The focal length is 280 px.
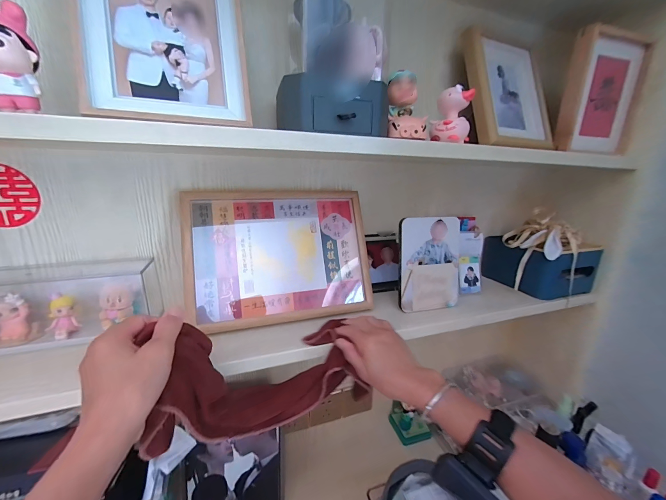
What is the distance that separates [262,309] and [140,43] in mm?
393

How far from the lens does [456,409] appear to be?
32.6cm

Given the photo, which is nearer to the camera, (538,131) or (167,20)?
(167,20)

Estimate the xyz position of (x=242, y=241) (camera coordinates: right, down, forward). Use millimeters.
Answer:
(-156, -15, 487)

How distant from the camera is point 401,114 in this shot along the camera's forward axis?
444mm

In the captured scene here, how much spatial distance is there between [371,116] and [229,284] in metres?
0.338

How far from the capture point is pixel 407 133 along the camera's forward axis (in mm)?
417

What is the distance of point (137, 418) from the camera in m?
0.229

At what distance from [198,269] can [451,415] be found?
1.348 ft

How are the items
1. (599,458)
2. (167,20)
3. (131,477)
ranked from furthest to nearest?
(599,458) → (131,477) → (167,20)

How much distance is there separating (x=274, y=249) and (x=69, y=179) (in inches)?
12.47

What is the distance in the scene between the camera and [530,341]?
824 mm

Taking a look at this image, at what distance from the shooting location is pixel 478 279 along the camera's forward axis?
0.618 meters

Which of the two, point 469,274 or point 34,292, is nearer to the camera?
point 34,292

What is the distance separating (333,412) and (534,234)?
24.58 inches

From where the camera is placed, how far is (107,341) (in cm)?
25.4

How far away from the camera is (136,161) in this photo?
1.455ft

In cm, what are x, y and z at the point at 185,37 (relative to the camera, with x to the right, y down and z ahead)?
(-18.8, -27.2, 36.1)

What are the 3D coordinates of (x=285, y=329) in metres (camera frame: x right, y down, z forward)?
(-0.079, 0.133, 0.471)

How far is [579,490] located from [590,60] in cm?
65.1

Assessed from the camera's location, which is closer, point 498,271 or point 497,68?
point 497,68

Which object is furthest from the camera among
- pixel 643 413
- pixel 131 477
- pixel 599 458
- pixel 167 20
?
pixel 643 413

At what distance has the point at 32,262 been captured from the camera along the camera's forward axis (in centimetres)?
43.0
